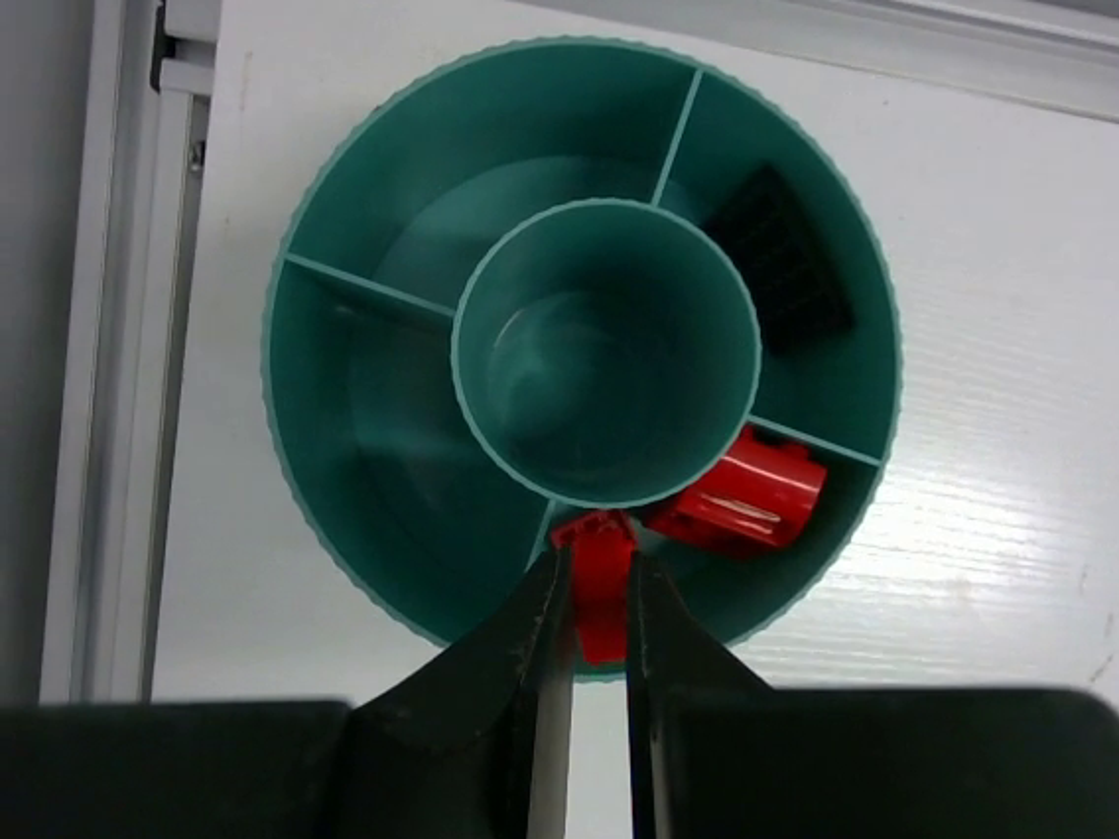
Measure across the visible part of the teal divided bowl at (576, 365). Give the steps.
True size ≈ 14.6 cm
Opposite edges: (264, 342), (897, 338)
Size in the image = √((897 - 264)² + (342 - 338)²) = 633 px
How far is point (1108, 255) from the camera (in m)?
0.29
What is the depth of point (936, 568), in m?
0.29
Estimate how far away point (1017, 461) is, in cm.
29.3
